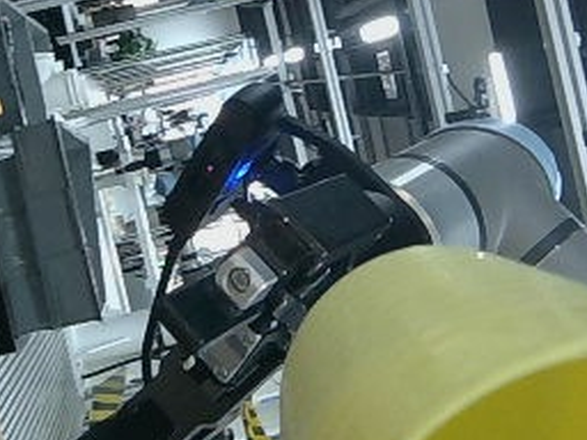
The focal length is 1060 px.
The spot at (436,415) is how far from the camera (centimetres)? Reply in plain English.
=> The spot at (436,415) has a depth from the camera of 12.5 cm.
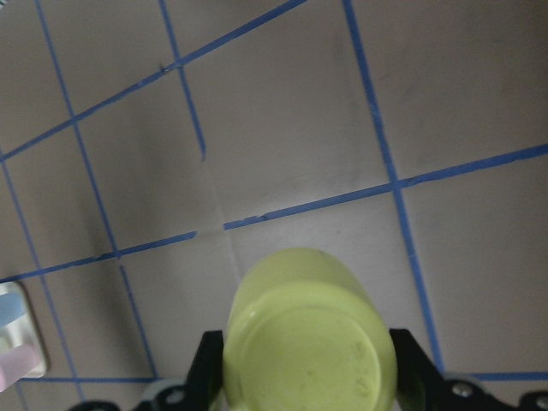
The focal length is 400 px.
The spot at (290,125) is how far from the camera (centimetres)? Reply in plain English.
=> The spot at (290,125) has a depth from the camera of 50.0 cm.
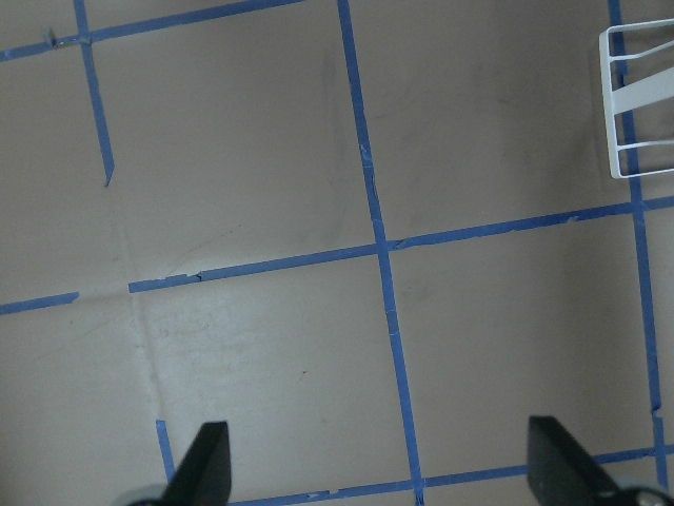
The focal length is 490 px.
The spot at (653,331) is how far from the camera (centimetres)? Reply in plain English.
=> The spot at (653,331) has a depth from the camera of 46.2 cm.
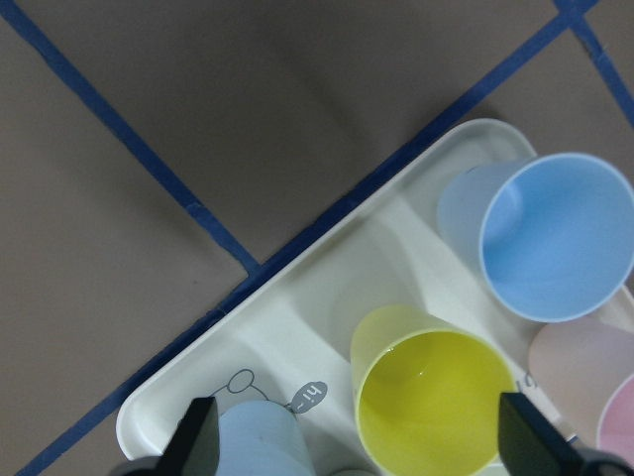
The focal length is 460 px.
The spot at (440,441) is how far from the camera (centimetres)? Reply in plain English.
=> The spot at (440,441) has a depth from the camera of 23.7 cm.
